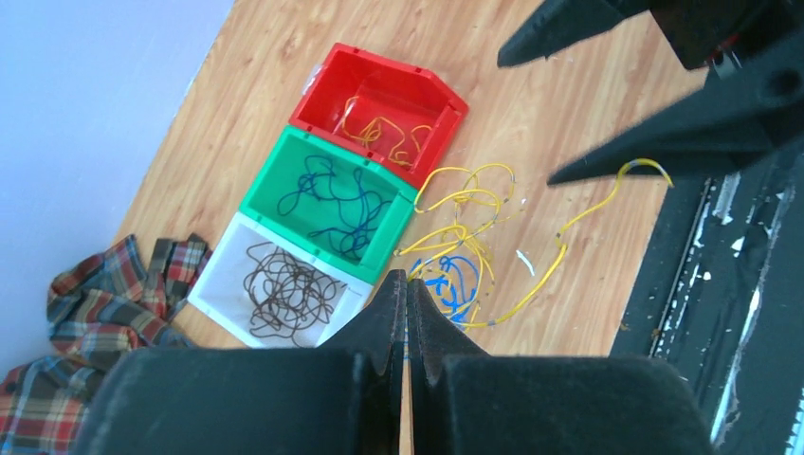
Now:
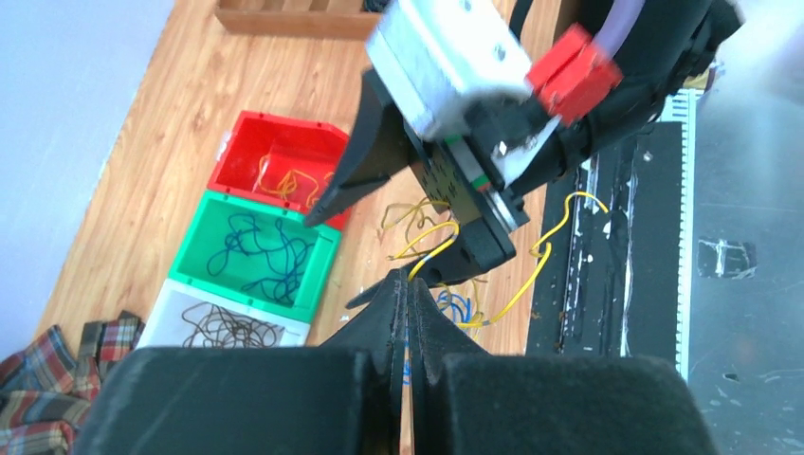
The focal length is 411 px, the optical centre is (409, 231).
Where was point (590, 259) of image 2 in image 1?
[707, 277]
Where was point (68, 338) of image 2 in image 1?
[142, 250]
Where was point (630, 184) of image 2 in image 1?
[781, 196]
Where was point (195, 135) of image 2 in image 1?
[283, 63]
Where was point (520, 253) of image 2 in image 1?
[622, 253]
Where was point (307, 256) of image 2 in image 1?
[381, 212]
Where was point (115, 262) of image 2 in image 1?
[190, 183]
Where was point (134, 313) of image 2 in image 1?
[202, 237]
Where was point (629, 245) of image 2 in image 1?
[763, 270]
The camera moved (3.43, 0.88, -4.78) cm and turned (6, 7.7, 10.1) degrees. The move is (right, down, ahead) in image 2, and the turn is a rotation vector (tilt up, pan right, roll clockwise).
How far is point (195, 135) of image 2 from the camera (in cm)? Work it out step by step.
In image 1: (283, 63)
Lens distortion: small
Without the rotation = (283, 63) rotated by (-6, -7.7, -10.1) degrees = (200, 133)
Parallax in x = 200 - 195 = 5 px, too small to triangulate
Depth ~ 65.9 cm
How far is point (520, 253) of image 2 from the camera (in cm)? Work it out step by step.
In image 1: (622, 253)
Lens distortion: small
Without the rotation = (622, 253) rotated by (-6, -7.7, -10.1) degrees = (562, 263)
Parallax in x = 562 - 520 = 42 px
Pixels from centre = 562 - 409 = 153 px
Depth = (focal length * move right - pixels from centre * move ahead) / parallax = (411 * 3.43 - 153 * (-4.78)) / 42 = (1409.73 - (-731.34)) / 42 = 2141.07 / 42 = 51.0 cm
